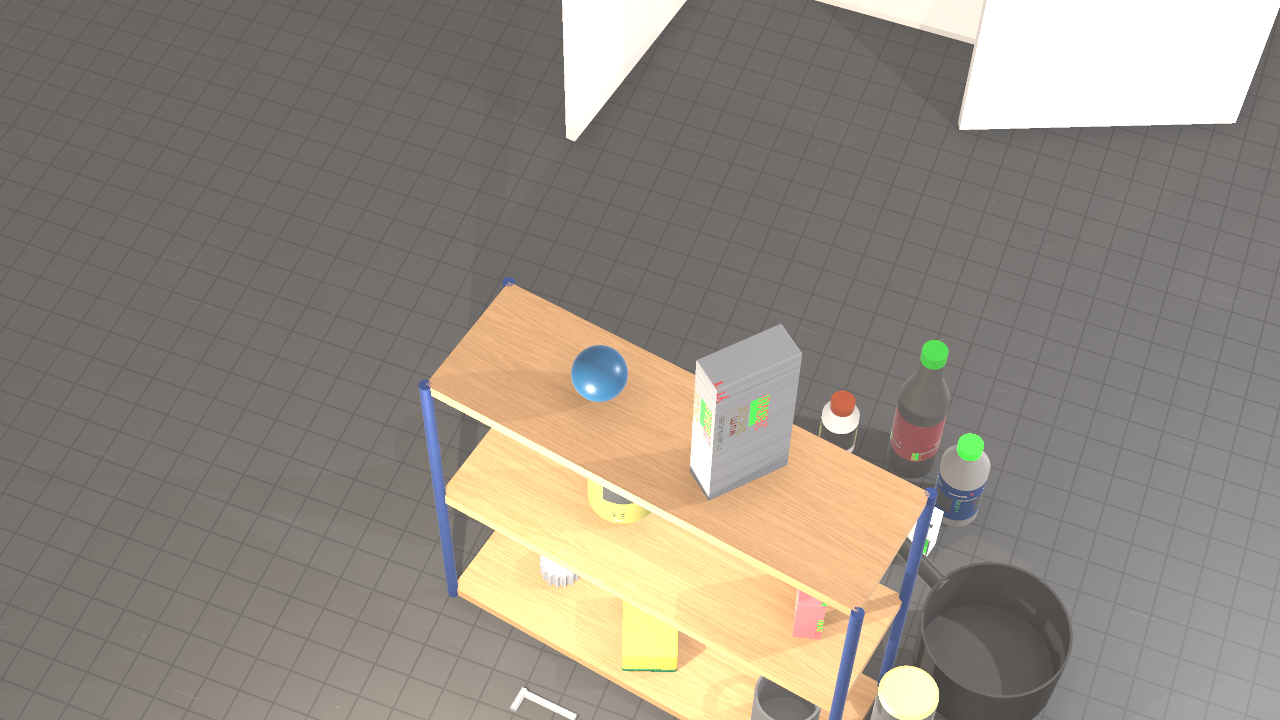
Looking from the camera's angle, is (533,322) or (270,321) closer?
(533,322)

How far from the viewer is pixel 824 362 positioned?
2560 millimetres

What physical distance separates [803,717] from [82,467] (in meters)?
0.934

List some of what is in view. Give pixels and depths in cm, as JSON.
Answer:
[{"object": "pot", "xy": [990, 639], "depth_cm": 233.1}]

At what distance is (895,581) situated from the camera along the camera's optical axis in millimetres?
2379

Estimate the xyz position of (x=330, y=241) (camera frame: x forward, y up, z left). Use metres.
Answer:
(2.664, 0.158, 0.413)

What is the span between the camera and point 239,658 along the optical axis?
7.583 ft

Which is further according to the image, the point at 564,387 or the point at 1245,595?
the point at 1245,595

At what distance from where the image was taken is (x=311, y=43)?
2872mm

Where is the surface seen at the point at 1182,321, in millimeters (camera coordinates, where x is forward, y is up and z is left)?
(2604, 50, -707)

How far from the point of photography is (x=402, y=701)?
228.2 centimetres

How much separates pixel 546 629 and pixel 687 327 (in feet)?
1.564

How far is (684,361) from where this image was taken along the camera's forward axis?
255.9 cm

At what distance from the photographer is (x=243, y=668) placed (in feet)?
7.559

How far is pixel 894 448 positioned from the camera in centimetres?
243.4

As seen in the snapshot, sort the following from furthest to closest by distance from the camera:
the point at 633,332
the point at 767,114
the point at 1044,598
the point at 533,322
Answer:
the point at 767,114
the point at 633,332
the point at 1044,598
the point at 533,322

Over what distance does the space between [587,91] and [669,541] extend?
2.670 feet

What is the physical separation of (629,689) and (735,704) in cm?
12.3
